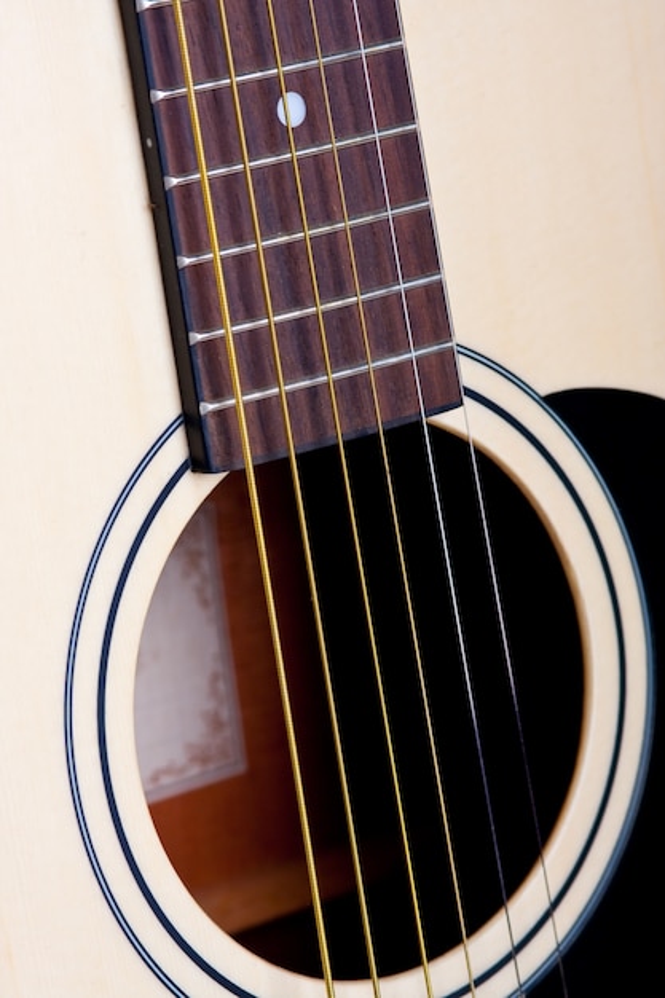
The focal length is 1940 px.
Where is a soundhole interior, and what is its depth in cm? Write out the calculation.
Pixel: (463, 710)
Endpoints: (334, 973), (439, 432)
Apparent span = √((439 − 334)² + (973 − 432)²) = 551 px
Real span ≈ 11.6 cm
Distance from the camera = focal length × real span / apparent span = 1940 × 11.6 / 551 = 40.8 cm
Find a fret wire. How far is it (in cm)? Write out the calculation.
Pixel: (324, 378)
Endpoints: (200, 410), (452, 346)
Apparent span = √((452 − 200)² + (410 − 346)²) = 260 px
Real span ≈ 4.6 cm
Distance from the camera = focal length × real span / apparent span = 1940 × 4.6 / 260 = 34.3 cm
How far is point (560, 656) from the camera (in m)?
0.39
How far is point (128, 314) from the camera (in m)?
0.33
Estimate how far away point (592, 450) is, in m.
0.38
